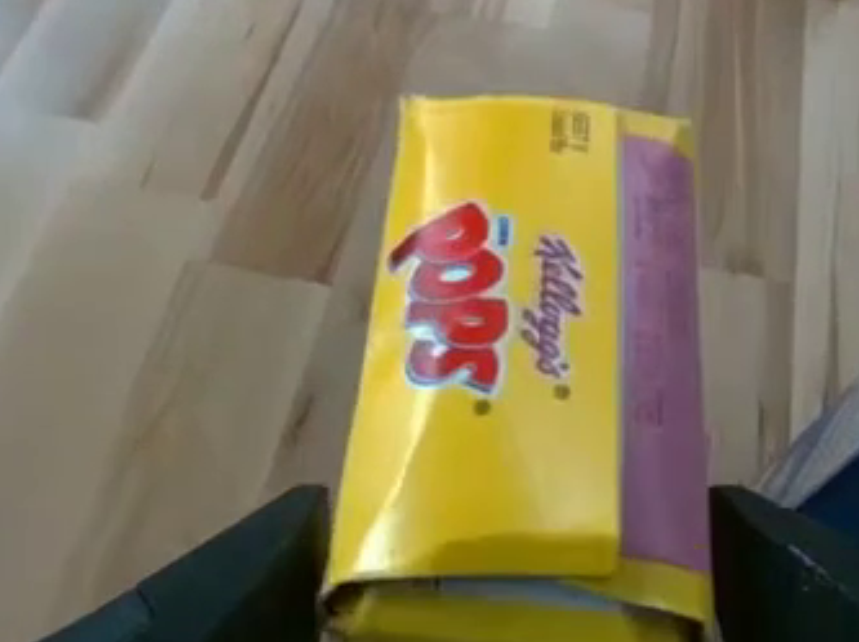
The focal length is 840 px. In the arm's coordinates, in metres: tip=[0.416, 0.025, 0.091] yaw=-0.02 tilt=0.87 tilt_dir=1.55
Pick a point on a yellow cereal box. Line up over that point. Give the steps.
Yellow cereal box: at (517, 576)
Going straight down, the gripper lands at: (529, 526)
Error right in the picture ~ -0.004 m
Error up in the picture ~ -0.013 m
Picture right, in the arm's axes = (cos(yaw), sin(yaw)) = (cos(-0.02), sin(-0.02)) = (1.000, -0.020)
Picture up, in the arm's axes = (-sin(yaw), cos(yaw)) = (0.020, 1.000)
Move = error right * picture right + error up * picture up = -0.004 * (1.000, -0.020) + (-0.013) * (0.020, 1.000) = (-0.004, -0.013) m
New position = tip + move = (0.416, 0.025) + (-0.004, -0.013) = (0.412, 0.012) m
Distance to move = sqrt((-0.004)**2 + (-0.013)**2) = 0.014 m
Already lined up (within 0.02 m)? 0.014 < 0.02, so yes
